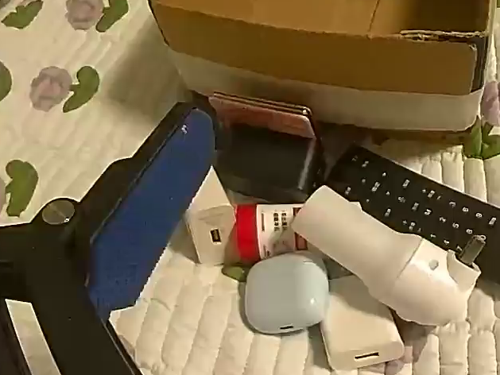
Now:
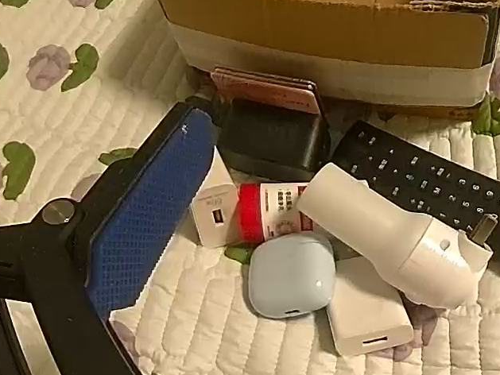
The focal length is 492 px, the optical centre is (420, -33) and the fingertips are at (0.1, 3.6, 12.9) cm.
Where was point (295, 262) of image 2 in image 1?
[290, 280]
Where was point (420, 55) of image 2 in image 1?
[412, 82]
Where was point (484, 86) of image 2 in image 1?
[475, 111]
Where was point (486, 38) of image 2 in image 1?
[475, 66]
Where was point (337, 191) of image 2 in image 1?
[331, 213]
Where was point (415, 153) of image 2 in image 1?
[407, 176]
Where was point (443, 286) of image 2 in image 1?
[432, 304]
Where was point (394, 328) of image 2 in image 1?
[385, 344]
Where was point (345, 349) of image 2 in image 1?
[338, 364]
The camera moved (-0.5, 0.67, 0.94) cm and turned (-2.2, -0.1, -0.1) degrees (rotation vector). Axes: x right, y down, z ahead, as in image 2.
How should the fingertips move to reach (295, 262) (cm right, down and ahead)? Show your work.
In image 1: (290, 280)
Lens distortion: too large to triangulate
Depth ≈ 21.3 cm
Right of the camera ≈ -6.4 cm
Down from the camera ≈ 15.1 cm
From the fingertips = (right, down, depth) - fingertips = (-6.4, 15.1, 21.3) - (0.1, 3.6, 12.9) = (-6.5, 11.5, 8.4) cm
Would the fingertips close on that exact spot? no
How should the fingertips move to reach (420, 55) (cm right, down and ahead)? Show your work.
In image 1: (412, 82)
Lens distortion: small
With the camera's turn undone = (412, 82) rotated by (2.2, 0.1, 0.1) degrees = (413, 62)
Parallax in x = 413 - 420 = -7 px, too small to triangulate
Depth ≈ 28.0 cm
Right of the camera = (x - centre x) × depth / focal length = (420 - 420) × 28.0 / 492 = 0.0 cm
Down from the camera = (y - centre y) × depth / focal length = (55 - (-33)) × 28.0 / 492 = 5.0 cm
From the fingertips = (right, down, depth) - fingertips = (0.0, 5.0, 28.0) - (0.1, 3.6, 12.9) = (-0.1, 1.4, 15.1) cm
Would the fingertips close on that exact spot? no
